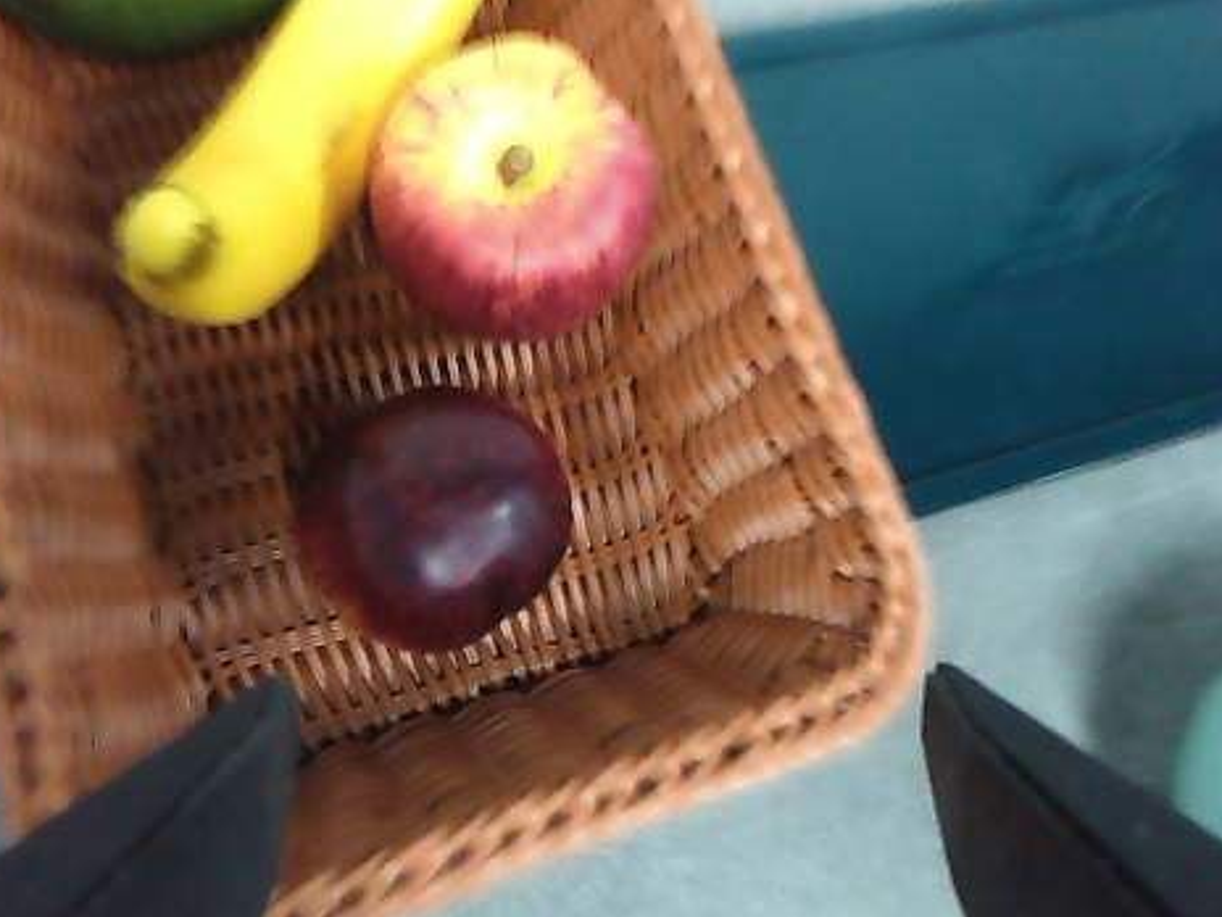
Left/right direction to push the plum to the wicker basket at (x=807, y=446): right.
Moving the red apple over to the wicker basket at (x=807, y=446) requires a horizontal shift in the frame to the right.
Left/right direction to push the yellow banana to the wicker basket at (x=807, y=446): right.
